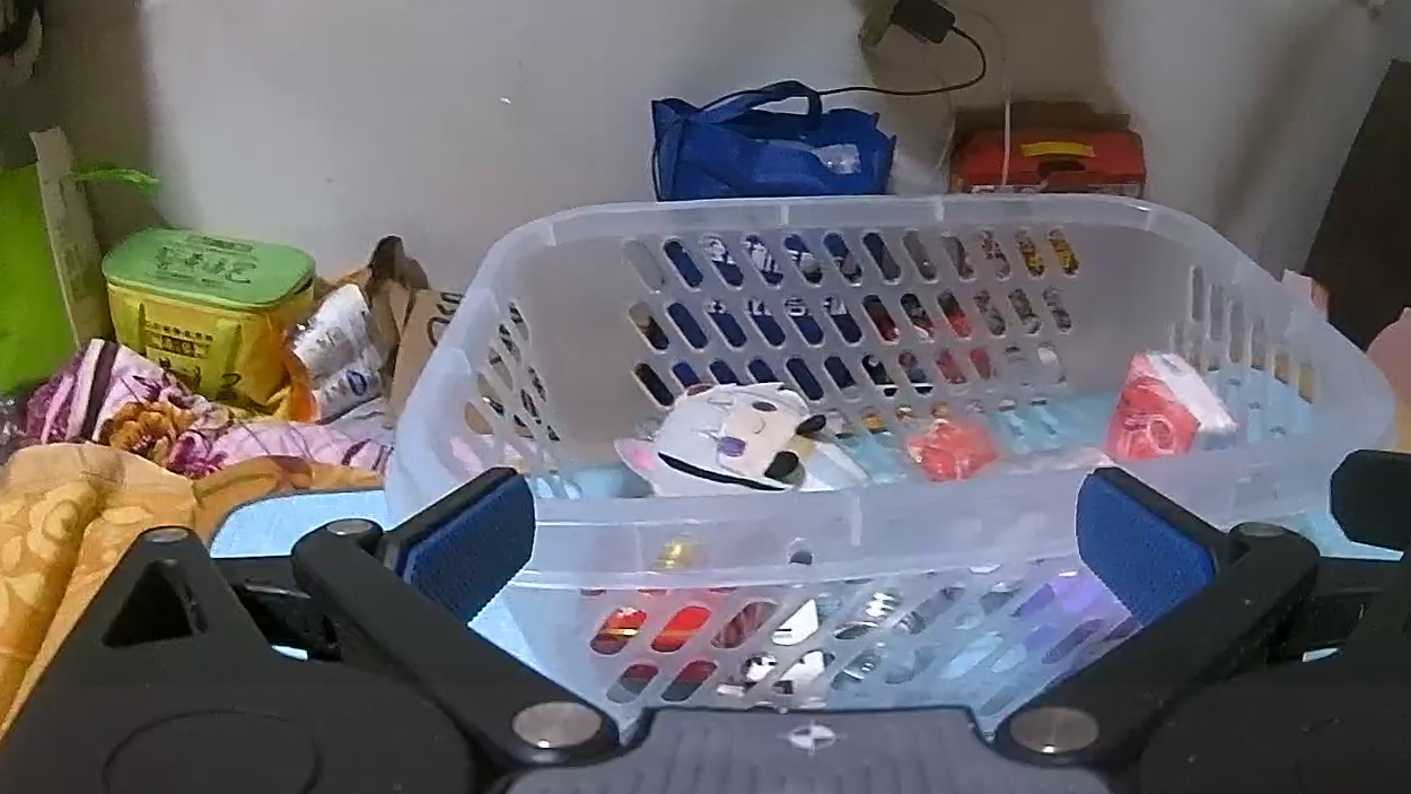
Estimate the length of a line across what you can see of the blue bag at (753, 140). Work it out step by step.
True size ~ 26.0 cm
Endpoints: (655, 143), (890, 136)
Apparent size = sqrt((890 - 655)**2 + (143 - 136)**2) = 235 px
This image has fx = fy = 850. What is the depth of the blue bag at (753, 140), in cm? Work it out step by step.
Depth = focal length * true size / apparent size = 850 * 26.0 / 235 = 94.0 cm
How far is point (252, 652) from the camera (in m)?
0.06
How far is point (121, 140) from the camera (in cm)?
81.2
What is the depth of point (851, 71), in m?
0.98
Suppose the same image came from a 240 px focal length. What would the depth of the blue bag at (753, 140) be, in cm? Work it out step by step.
Depth = focal length * true size / apparent size = 240 * 26.0 / 235 = 26.6 cm
